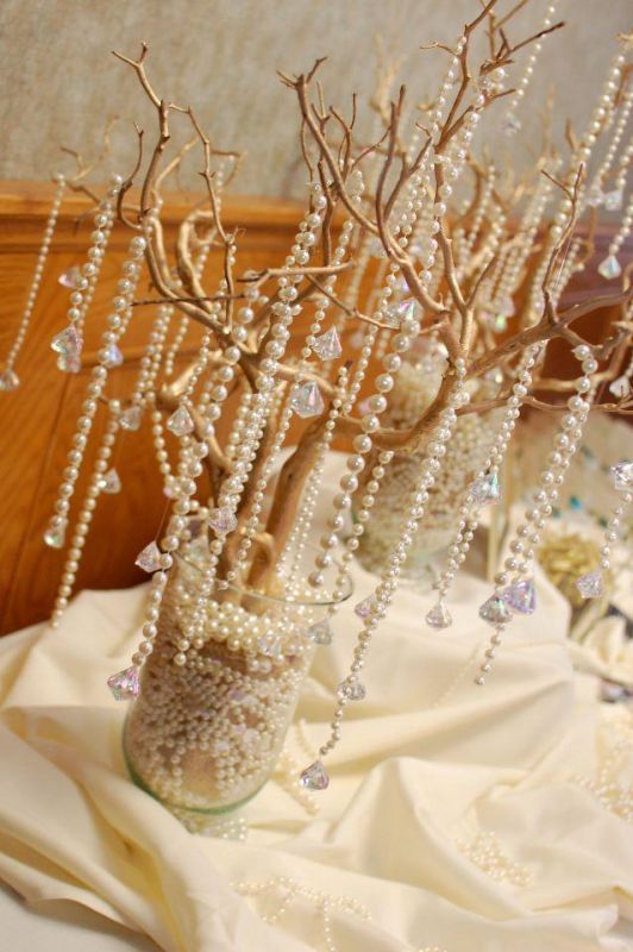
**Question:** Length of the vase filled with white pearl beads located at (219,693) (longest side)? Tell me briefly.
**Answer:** 19 cm, roughly.

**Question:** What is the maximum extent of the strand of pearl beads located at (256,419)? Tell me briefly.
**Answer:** Best guess, 35 cm.

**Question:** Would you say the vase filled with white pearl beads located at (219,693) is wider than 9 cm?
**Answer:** Yes.

